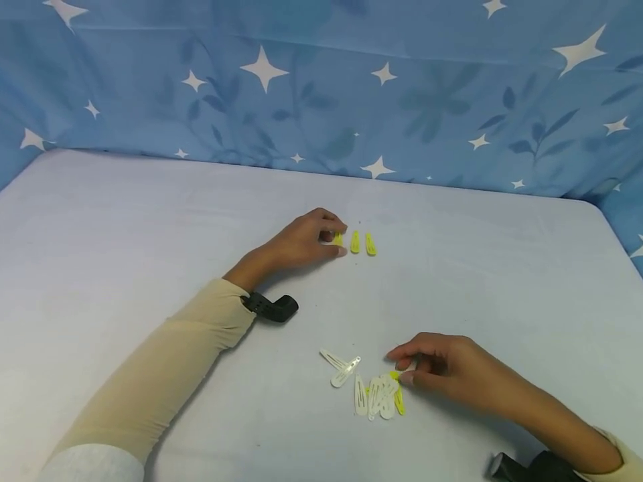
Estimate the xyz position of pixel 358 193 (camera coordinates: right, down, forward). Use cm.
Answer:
(6.6, -9.5, 56.3)

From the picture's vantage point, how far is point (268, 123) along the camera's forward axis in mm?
497

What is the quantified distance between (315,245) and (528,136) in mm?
373

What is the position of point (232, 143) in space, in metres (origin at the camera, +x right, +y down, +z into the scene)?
(-0.154, -0.187, 0.542)

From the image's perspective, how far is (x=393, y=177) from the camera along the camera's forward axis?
1.885 feet

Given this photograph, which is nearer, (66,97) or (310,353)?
(310,353)

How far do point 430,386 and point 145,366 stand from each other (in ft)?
0.910

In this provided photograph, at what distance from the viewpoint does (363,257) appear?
46.7 cm

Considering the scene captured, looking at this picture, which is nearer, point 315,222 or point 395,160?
point 315,222

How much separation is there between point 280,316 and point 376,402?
0.150 meters

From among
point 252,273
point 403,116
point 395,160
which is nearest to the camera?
point 252,273

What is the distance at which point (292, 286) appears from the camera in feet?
1.398

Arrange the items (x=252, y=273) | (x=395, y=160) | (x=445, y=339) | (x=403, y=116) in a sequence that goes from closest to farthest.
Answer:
(x=445, y=339) → (x=252, y=273) → (x=403, y=116) → (x=395, y=160)

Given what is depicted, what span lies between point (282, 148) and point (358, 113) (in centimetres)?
14.5

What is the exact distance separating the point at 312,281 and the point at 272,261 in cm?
8.5

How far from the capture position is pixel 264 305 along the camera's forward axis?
1.222 ft

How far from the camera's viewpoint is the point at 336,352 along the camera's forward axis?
14.81 inches

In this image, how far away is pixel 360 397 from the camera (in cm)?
34.7

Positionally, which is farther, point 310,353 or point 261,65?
point 261,65

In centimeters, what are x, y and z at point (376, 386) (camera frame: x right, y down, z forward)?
(6.2, 18.1, 35.3)

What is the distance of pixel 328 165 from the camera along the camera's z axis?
0.559 metres

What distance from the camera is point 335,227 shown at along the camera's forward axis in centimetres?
46.6

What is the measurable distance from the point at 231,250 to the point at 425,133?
352 mm
